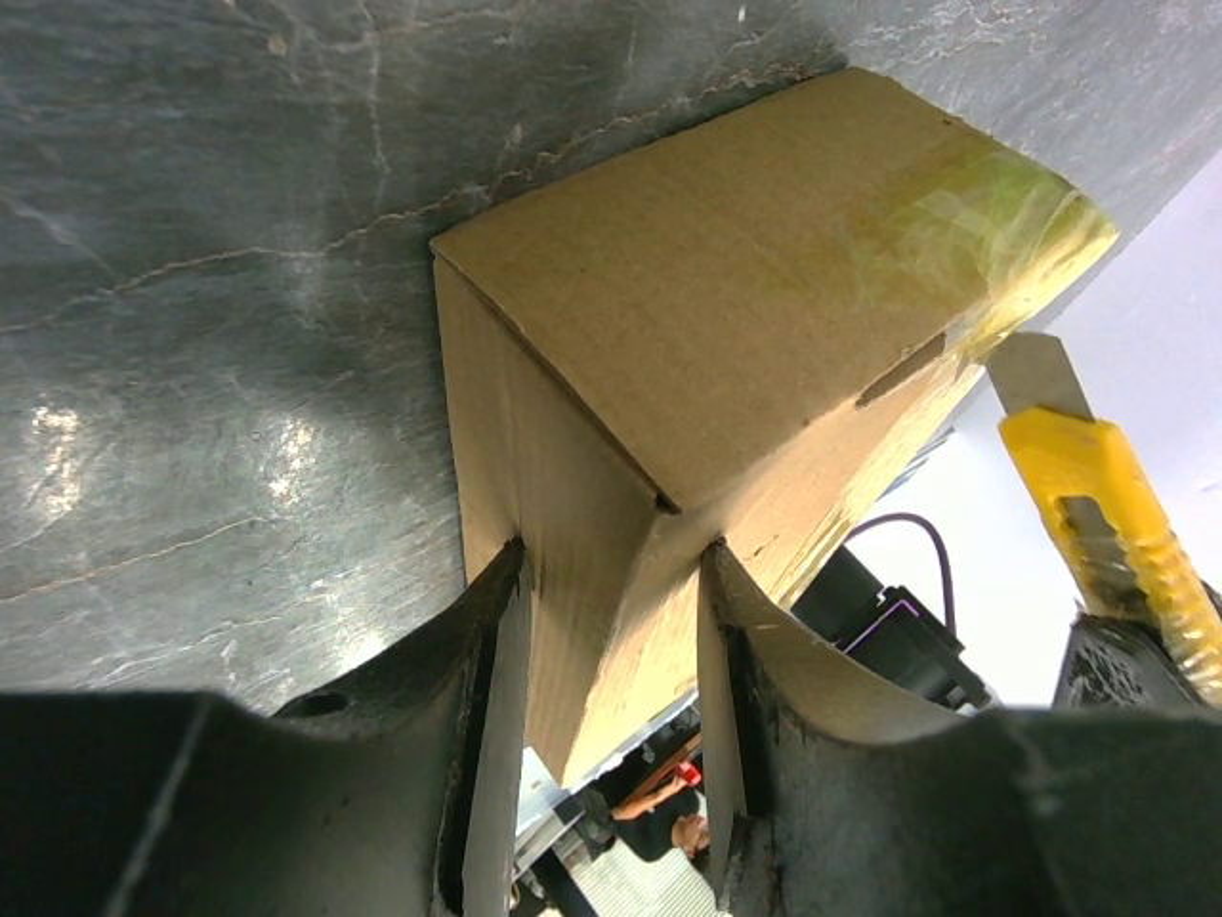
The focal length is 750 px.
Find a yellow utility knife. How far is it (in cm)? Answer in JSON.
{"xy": [1100, 511], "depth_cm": 13.7}
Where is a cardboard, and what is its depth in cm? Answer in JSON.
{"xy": [711, 335], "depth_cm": 9.2}
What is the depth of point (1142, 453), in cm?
65.9
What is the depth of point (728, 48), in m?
0.11
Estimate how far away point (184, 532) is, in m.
0.11
